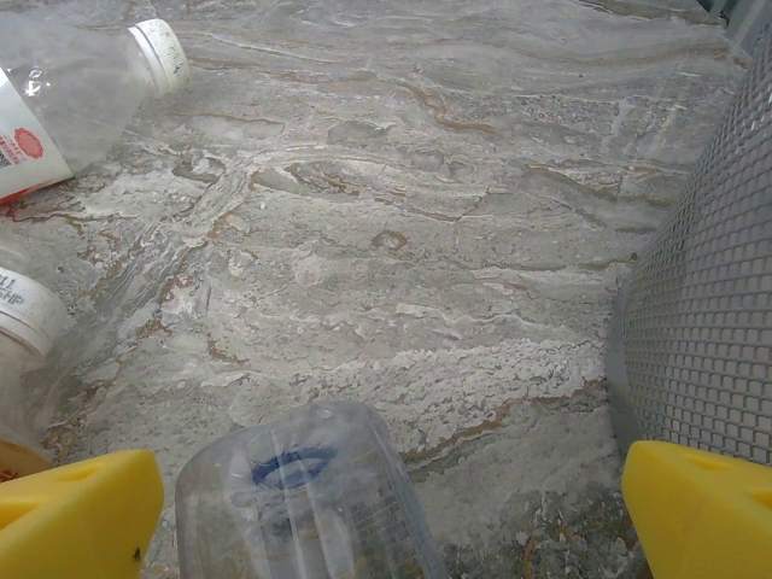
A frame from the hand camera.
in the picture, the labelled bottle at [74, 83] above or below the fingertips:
above
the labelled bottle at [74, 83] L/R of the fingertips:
left
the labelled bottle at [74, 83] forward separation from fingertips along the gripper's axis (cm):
15.3
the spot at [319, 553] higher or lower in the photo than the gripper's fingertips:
lower
